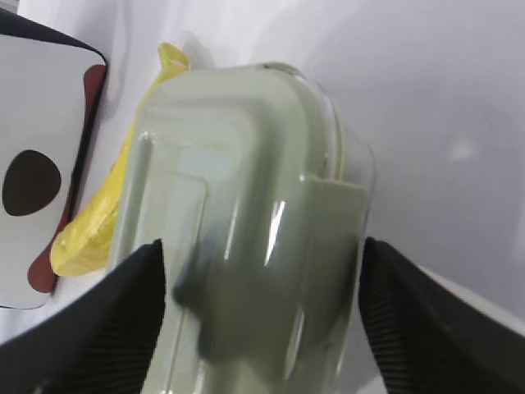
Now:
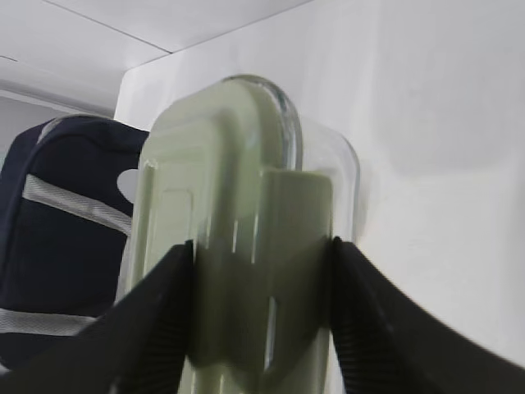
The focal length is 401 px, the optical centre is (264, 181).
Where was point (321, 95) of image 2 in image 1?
out of view
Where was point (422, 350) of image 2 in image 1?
on the gripper
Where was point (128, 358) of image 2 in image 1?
on the gripper
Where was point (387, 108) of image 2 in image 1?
out of view
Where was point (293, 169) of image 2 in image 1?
moved
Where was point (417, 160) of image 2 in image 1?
[285, 48]
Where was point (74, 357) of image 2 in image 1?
on the gripper
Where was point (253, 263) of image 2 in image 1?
moved
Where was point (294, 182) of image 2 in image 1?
moved
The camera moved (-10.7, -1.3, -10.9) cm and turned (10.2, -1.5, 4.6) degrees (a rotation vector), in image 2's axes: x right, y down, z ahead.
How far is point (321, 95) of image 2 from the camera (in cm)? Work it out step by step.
Match in image 1: out of view, so can't triangulate
Depth by eye: about 40.2 cm
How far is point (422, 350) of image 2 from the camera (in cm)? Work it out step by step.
Match in image 1: it moves with the camera, so can't triangulate
Depth by eye: about 6.7 cm
